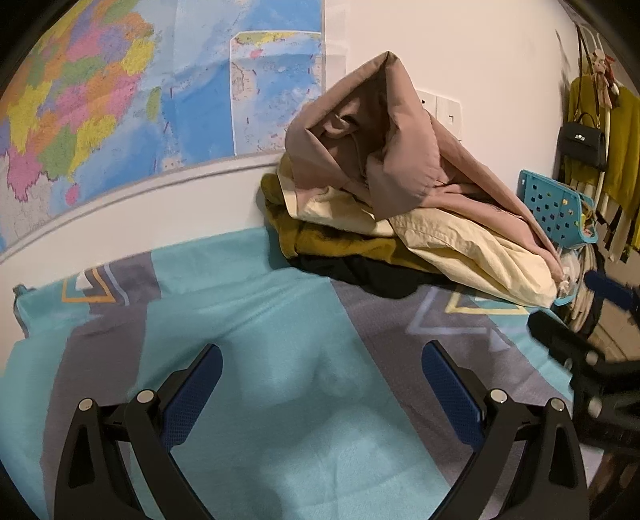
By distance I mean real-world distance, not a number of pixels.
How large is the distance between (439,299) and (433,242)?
8.3cm

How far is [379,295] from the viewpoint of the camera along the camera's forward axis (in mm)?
297

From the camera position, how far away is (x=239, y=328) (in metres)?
0.260

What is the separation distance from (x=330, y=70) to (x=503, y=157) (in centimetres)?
49.7

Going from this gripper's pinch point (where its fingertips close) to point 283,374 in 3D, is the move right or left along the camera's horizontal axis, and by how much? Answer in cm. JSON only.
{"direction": "left", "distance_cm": 3.5}

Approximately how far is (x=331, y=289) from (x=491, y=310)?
22.1cm

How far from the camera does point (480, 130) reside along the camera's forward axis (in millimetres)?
393

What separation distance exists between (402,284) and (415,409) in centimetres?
15.5

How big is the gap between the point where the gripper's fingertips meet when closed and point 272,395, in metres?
0.108

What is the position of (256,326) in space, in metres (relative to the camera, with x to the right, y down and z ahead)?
(-0.071, 0.060, 0.262)

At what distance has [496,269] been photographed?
0.243m

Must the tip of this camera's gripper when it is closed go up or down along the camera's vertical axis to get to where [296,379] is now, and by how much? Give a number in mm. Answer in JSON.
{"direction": "down", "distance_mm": 63}

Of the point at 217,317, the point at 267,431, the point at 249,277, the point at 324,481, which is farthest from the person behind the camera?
the point at 249,277

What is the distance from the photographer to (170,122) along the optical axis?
0.240 metres

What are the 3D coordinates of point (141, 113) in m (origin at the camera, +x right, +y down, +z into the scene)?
(-0.242, -0.216, 0.213)

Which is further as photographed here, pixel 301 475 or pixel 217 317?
pixel 217 317

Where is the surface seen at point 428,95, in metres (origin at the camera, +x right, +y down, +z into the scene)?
(0.192, -0.315, 0.323)

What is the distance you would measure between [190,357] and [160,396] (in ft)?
0.598

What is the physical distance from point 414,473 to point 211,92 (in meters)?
0.464

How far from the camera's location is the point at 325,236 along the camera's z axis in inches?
11.81

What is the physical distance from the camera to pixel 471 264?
0.262 meters

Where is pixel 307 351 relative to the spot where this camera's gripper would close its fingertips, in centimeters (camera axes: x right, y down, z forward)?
(-1.2, 4.4, 10.7)

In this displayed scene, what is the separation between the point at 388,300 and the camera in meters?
0.293

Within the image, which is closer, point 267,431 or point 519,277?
point 267,431

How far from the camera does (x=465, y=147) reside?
40.6cm

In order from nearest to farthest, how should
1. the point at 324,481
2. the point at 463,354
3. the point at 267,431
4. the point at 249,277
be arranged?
the point at 324,481
the point at 267,431
the point at 463,354
the point at 249,277
